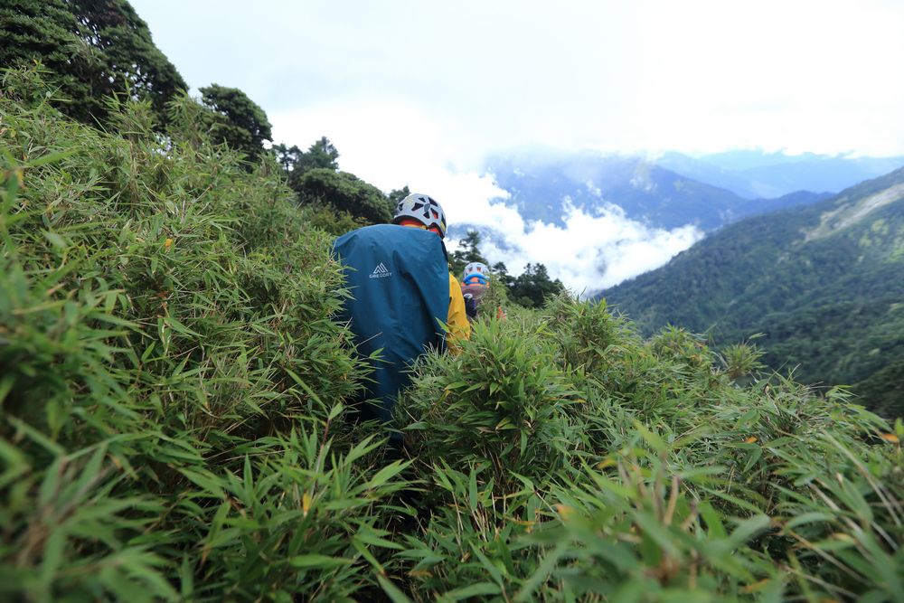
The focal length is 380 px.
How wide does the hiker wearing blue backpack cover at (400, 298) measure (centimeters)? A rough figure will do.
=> I'd put it at 50 cm.
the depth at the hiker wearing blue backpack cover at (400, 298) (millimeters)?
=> About 1692 mm.
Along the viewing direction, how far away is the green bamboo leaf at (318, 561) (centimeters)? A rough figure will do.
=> I'd say 80 cm.
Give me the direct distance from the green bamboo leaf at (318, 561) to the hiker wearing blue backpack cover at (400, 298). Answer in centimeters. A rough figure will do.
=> Roughly 105 cm.
